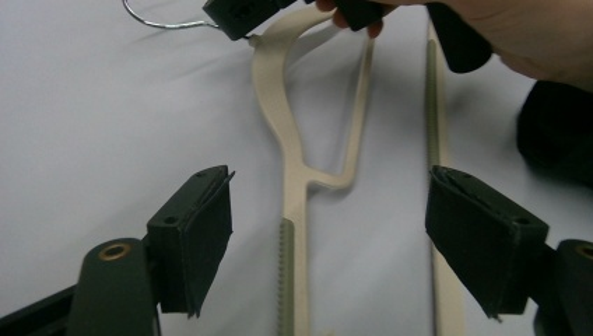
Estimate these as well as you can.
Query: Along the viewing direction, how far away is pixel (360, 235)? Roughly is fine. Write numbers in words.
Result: fourteen centimetres
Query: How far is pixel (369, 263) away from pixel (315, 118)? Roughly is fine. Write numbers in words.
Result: eight centimetres
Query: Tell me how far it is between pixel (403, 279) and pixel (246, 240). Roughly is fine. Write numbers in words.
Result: seven centimetres
